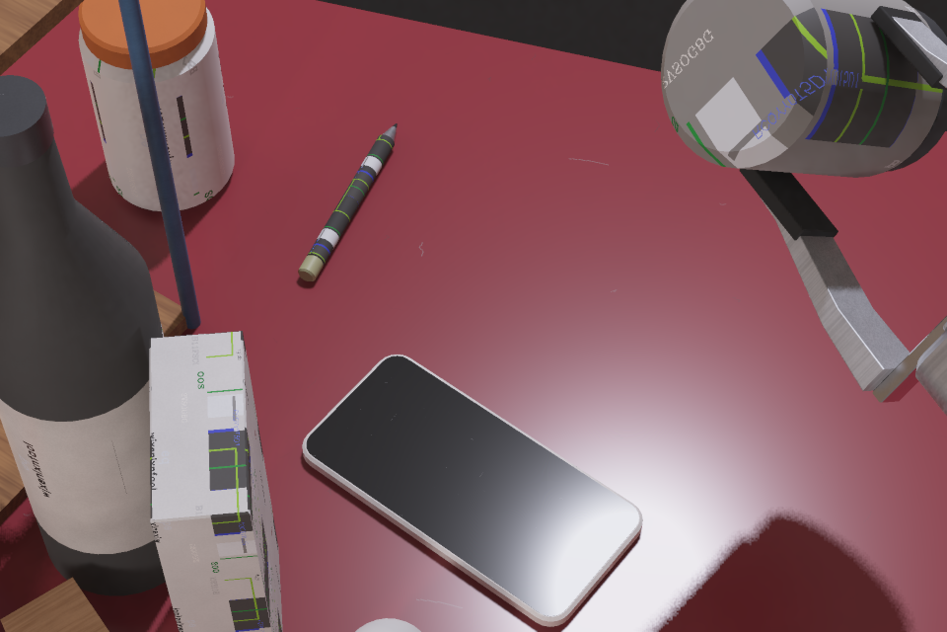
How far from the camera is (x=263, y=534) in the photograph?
2.800ft

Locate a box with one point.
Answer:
[211, 487]

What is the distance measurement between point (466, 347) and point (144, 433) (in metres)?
0.224

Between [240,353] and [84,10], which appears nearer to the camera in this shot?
[240,353]

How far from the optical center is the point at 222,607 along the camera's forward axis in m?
0.830

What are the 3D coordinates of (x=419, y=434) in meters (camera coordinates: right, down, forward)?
(-0.027, 0.059, 0.996)

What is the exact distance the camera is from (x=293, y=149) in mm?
1117

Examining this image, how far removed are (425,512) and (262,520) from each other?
133 mm

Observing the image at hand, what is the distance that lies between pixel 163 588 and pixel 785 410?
0.320 meters

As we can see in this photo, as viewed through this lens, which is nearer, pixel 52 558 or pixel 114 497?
pixel 114 497

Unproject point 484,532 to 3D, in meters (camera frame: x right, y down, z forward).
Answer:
(0.005, 0.103, 0.963)

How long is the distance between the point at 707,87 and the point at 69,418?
11.50 inches

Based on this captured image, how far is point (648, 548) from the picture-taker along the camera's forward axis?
38.06 inches

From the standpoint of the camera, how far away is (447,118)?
3.705ft

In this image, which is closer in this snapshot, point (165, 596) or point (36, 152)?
point (36, 152)

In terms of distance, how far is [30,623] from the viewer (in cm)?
90.4

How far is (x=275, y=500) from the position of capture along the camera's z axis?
0.984 m

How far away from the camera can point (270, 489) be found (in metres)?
0.987

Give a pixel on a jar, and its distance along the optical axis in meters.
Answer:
[179, 96], 1.016 meters
